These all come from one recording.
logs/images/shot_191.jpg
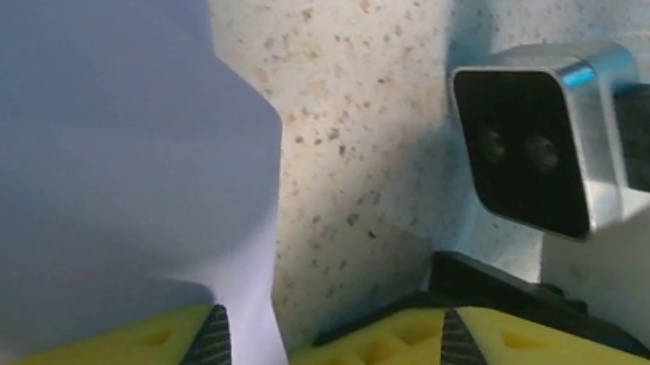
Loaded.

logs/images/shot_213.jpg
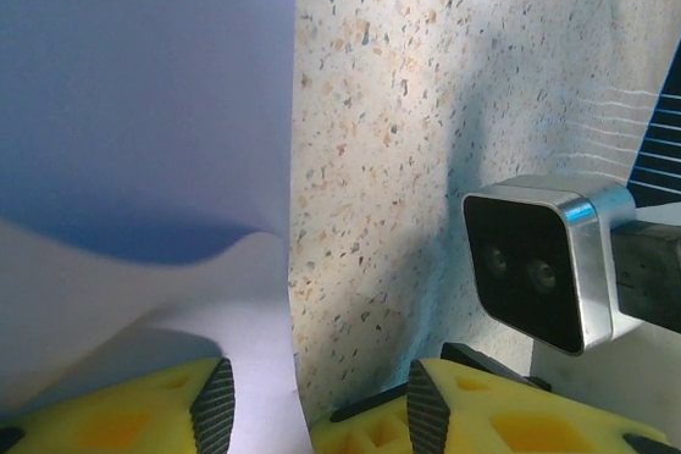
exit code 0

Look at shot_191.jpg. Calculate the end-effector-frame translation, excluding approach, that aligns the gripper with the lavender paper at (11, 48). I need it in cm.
4 cm to the left and 4 cm up, roughly.

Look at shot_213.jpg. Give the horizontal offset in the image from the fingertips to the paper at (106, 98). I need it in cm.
Roughly 3 cm to the left.

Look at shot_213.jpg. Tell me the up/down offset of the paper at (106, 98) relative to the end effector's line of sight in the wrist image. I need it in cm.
Moving 6 cm up aligns it.

